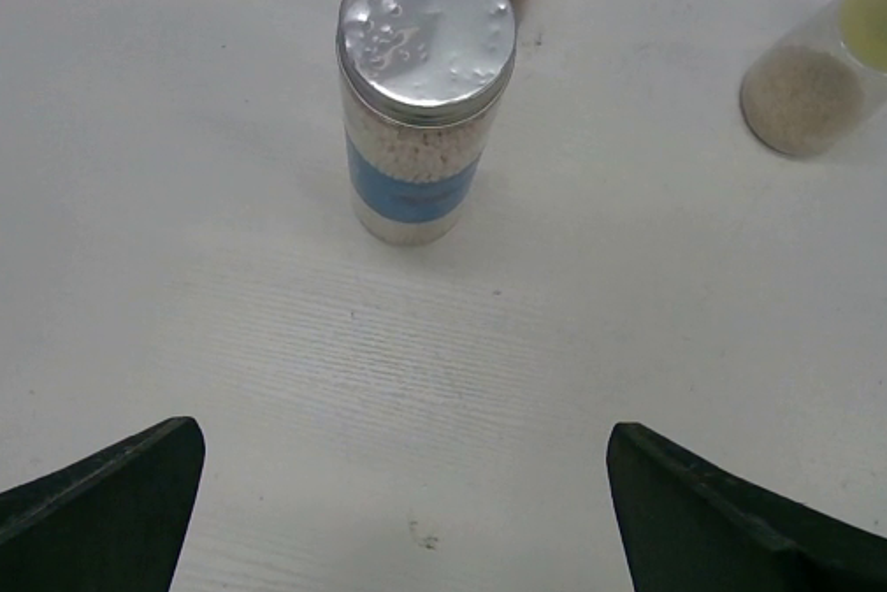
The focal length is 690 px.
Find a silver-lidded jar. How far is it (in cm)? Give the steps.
Location: (427, 20)
Edge pixels: (343, 94), (499, 94)
Span in the image = 499 - 343 = 156 px
Real span ≈ 5.1 cm
Distance = focal length × real span / span in the image = 690 × 5.1 / 156 = 22.6 cm
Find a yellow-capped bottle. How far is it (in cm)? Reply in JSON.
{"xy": [833, 71], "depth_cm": 31.5}
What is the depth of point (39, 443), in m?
0.328
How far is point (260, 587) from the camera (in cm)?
32.6
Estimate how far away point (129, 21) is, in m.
0.361
